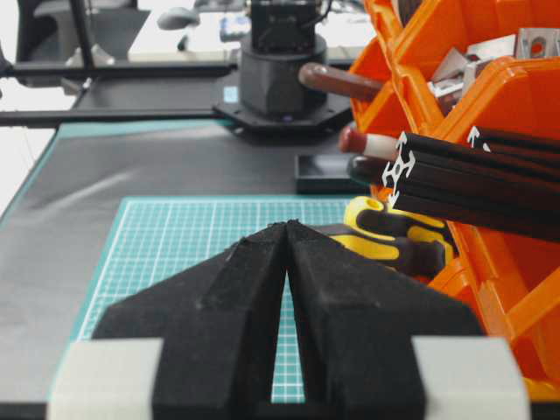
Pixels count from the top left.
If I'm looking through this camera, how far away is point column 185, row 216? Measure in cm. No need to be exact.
About 58 centimetres

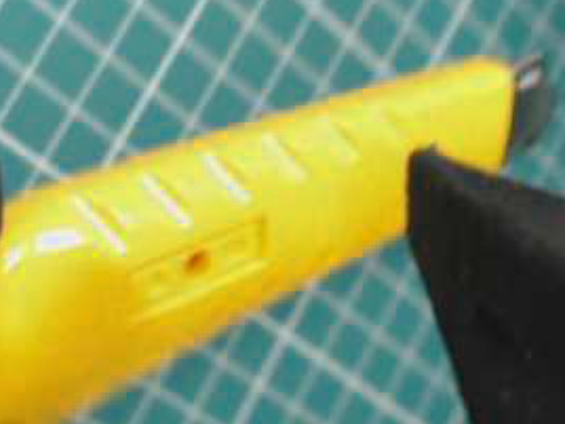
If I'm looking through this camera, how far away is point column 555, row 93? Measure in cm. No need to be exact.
About 25 centimetres

